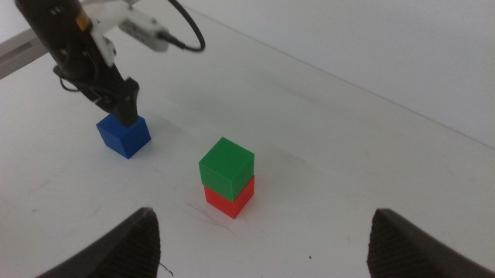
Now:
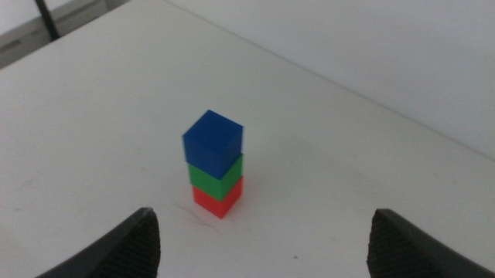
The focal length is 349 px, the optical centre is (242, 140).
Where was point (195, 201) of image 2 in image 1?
[207, 201]
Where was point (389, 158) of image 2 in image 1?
[403, 157]
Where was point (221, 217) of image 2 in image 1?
[234, 217]
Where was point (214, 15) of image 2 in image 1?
[224, 15]
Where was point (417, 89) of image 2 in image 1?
[431, 86]
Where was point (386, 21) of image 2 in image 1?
[398, 18]
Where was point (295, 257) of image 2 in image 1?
[309, 257]
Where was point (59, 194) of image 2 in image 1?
[74, 195]
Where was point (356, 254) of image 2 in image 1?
hidden
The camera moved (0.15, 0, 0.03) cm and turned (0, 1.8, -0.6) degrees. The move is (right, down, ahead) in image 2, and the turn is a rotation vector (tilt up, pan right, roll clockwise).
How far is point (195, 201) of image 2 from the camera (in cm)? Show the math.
Same point in image 1: (207, 201)
Lens distortion: small
Corrected for the turn = (207, 201) rotated by (0, -1.8, 0.6) degrees = (195, 201)
Shift in x = 195 - 195 = 0 px, too small to triangulate
Depth by eye ~ 49.6 cm
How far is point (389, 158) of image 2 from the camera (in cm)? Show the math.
Same point in image 1: (403, 157)
Lens distortion: small
Corrected for the turn = (403, 157) rotated by (0, -1.8, 0.6) degrees = (390, 158)
Shift in x = 390 - 389 = 1 px, too small to triangulate
Depth by eye ~ 57.3 cm
